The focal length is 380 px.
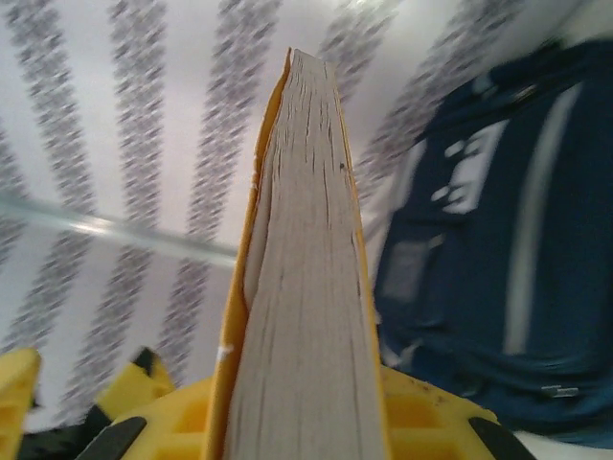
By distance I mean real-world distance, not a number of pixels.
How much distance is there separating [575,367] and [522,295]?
6.3cm

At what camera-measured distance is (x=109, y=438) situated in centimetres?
5.8

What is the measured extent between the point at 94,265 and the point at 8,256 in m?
0.161

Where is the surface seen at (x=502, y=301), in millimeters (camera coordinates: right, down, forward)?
(164, 56, 313)

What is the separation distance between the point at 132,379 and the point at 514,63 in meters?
0.484

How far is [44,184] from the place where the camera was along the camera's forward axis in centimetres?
79.5

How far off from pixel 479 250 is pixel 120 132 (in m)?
0.607

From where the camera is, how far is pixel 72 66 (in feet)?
1.819

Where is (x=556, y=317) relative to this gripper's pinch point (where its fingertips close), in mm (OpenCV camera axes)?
(176, 24, 171)

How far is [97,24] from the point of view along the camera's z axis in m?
0.498

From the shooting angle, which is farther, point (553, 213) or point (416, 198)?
point (416, 198)

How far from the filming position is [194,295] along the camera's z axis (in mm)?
880

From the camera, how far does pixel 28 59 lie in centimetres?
55.2

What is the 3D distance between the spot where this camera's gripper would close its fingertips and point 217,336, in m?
0.808

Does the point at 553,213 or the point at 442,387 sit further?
the point at 553,213

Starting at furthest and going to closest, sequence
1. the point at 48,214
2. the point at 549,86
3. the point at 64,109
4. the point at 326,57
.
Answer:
the point at 48,214 → the point at 64,109 → the point at 326,57 → the point at 549,86

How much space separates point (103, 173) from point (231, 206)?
0.855ft

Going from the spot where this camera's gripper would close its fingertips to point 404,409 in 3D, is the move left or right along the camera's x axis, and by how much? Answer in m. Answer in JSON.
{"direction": "right", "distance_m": 0.019}

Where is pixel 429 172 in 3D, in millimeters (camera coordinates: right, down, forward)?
(167, -83, 511)

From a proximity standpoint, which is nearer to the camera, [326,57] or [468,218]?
[468,218]

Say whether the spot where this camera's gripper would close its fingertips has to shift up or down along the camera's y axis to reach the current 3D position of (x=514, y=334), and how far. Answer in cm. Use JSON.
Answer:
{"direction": "down", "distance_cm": 4.4}

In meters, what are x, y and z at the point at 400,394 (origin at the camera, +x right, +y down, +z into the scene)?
(0.019, 0.033, 0.076)

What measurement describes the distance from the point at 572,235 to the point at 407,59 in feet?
1.105

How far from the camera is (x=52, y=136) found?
2.224 ft

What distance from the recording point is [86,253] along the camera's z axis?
0.837 metres

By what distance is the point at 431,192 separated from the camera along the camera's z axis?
0.490 meters

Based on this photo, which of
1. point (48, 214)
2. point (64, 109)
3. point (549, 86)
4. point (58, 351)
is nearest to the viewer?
point (549, 86)
